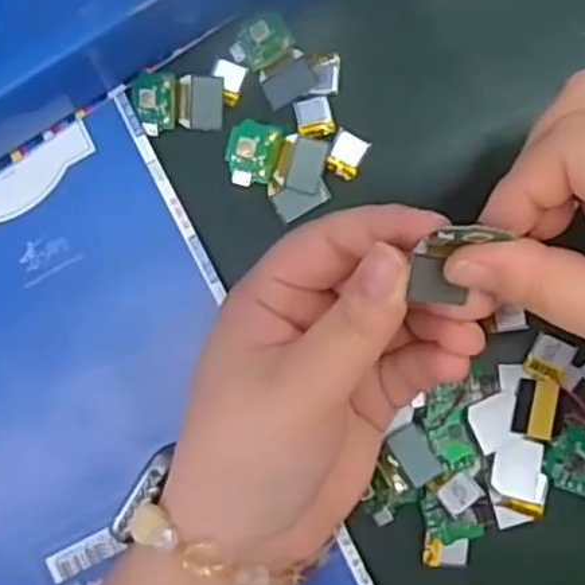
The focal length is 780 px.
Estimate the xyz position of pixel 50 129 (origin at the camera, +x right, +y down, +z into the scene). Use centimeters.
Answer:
(-10.1, -6.9, 32.5)

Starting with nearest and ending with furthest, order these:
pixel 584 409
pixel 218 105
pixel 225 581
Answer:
pixel 225 581, pixel 584 409, pixel 218 105

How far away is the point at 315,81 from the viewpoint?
1.011 feet

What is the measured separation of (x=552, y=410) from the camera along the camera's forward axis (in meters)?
0.288

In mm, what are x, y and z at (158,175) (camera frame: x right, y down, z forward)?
(-55, -48, 318)

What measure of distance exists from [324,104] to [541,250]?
122 millimetres

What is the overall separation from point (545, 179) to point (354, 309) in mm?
66

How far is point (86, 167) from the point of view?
323 mm

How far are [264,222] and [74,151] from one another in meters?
0.085

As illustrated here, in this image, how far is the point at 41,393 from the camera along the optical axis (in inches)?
13.11

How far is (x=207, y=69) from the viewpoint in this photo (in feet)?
1.025

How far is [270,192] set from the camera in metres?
0.311

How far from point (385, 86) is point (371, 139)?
2.2 cm

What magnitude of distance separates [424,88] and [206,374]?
144mm

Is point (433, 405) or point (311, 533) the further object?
point (433, 405)

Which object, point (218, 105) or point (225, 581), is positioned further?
point (218, 105)

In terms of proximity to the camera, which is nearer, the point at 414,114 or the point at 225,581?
the point at 225,581

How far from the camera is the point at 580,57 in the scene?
0.968ft

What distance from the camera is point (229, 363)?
0.260m

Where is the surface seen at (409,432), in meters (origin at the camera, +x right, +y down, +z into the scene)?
(0.045, 0.053, 0.304)

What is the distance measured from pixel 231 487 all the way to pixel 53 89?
18.5 cm

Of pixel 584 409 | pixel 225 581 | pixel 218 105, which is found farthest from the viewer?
pixel 218 105

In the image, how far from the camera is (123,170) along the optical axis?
32.0 cm
